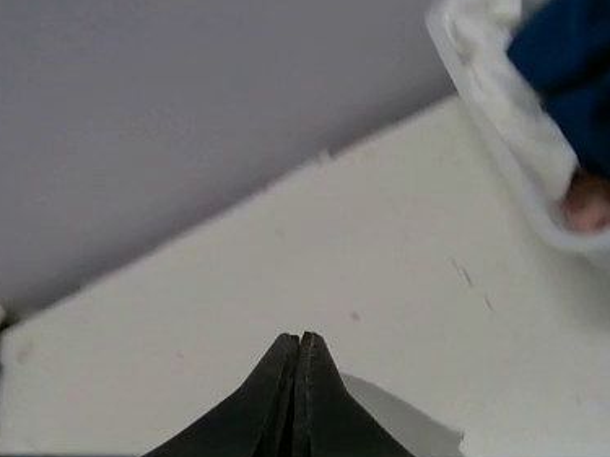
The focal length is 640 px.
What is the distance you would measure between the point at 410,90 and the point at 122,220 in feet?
1.247

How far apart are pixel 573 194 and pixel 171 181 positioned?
460 mm

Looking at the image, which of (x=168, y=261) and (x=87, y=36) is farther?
(x=168, y=261)

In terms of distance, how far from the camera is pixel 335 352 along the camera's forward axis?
58.9 centimetres

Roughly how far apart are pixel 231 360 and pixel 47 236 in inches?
12.37

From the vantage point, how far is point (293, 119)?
728 mm

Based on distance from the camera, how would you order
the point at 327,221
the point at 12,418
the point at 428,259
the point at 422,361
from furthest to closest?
1. the point at 12,418
2. the point at 327,221
3. the point at 428,259
4. the point at 422,361

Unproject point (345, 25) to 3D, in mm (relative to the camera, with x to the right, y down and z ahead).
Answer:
(41, -203, 656)

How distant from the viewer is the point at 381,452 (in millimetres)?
79

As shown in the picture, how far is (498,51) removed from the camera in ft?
1.711

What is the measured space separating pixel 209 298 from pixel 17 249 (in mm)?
275

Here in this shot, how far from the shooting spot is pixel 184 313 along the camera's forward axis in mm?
719

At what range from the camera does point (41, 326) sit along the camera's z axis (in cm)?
83.8

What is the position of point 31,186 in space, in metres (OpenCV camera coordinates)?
(-0.311, -0.047, 0.741)

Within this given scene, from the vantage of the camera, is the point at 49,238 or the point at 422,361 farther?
the point at 49,238

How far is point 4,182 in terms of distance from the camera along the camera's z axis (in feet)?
2.402

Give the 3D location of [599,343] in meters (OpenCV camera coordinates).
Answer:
(0.226, 0.089, 0.475)

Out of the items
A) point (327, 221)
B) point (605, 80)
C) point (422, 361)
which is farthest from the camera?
point (327, 221)

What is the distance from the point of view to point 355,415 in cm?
9.3

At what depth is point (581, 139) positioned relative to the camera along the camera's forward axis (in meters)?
0.468

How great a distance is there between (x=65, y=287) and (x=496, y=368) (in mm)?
603

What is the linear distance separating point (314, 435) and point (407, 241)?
547 mm

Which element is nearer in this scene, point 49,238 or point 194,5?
point 194,5
